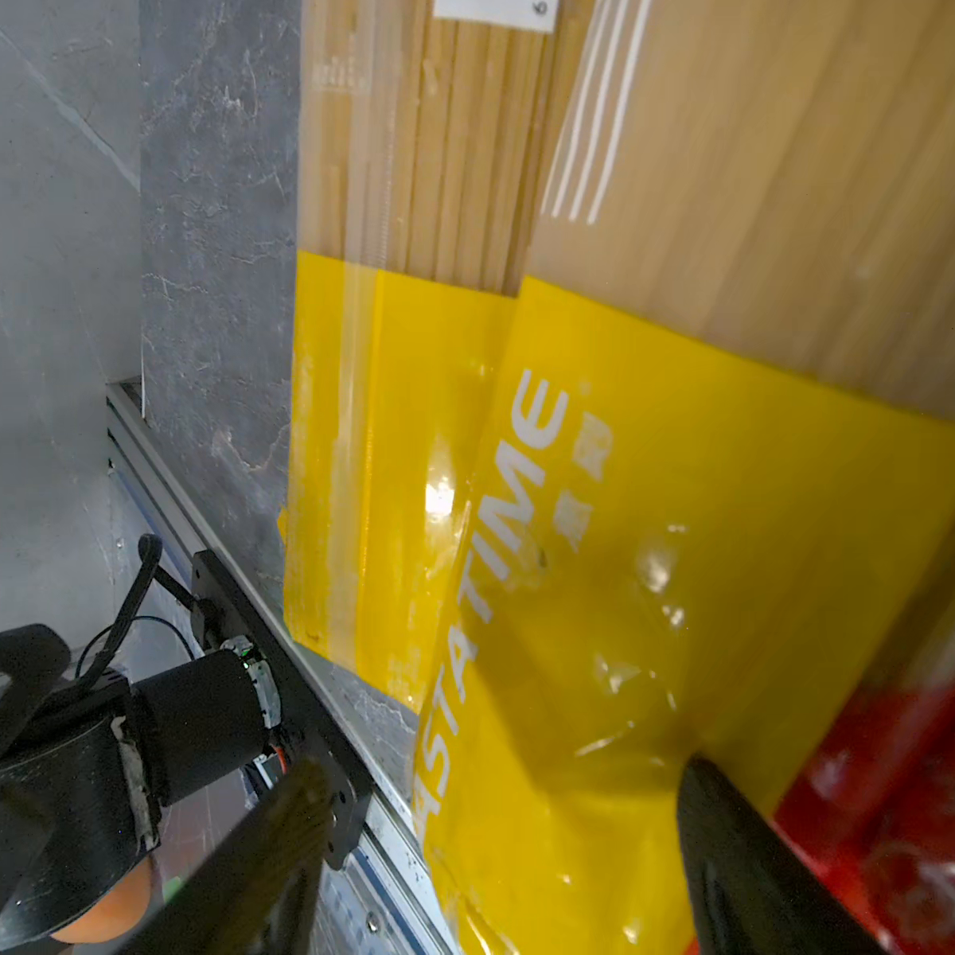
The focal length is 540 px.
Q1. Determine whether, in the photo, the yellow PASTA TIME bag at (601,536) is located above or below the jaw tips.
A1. above

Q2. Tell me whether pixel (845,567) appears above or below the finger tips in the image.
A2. above

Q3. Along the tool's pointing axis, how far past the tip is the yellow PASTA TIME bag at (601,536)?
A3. approx. 0.015 m

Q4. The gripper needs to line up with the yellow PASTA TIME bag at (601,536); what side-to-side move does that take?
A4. right 0.015 m

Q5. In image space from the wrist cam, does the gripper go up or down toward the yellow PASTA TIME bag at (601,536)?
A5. up

